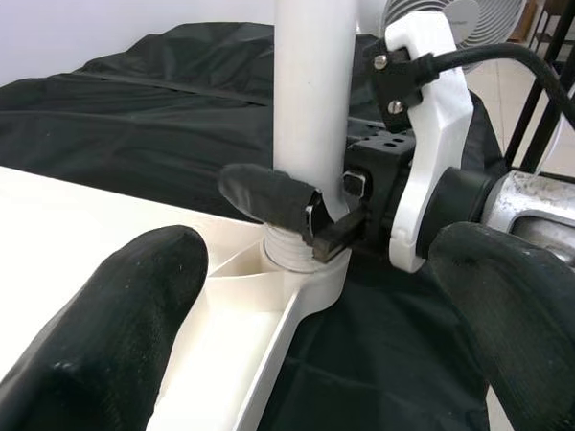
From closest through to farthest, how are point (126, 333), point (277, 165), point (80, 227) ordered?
point (126, 333) < point (277, 165) < point (80, 227)

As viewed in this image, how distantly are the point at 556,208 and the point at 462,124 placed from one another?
0.054 meters

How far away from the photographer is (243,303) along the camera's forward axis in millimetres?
238

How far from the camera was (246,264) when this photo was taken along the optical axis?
247 millimetres

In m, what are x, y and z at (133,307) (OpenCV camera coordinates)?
(-0.025, 0.015, 0.065)

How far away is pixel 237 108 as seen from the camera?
1.547ft

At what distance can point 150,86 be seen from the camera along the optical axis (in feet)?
1.699

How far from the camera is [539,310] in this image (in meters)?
0.067

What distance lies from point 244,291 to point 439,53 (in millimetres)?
161

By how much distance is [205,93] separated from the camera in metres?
0.508

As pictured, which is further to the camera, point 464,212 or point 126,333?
point 464,212

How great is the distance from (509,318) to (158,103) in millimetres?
470

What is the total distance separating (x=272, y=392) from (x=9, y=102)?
43.7cm

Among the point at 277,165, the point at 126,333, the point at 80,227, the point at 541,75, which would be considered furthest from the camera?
the point at 80,227

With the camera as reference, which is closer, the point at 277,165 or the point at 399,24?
the point at 399,24

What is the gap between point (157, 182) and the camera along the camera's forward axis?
0.337m

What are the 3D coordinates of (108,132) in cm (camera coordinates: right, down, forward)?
(-17.8, -8.3, 38.7)

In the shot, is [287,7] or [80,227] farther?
[80,227]

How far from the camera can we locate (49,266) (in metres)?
0.261

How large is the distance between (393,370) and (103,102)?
0.432 metres

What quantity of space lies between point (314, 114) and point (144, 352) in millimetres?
155

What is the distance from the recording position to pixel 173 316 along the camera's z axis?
0.268 ft

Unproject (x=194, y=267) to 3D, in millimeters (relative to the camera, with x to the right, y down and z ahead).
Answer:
(-22, 12, 93)
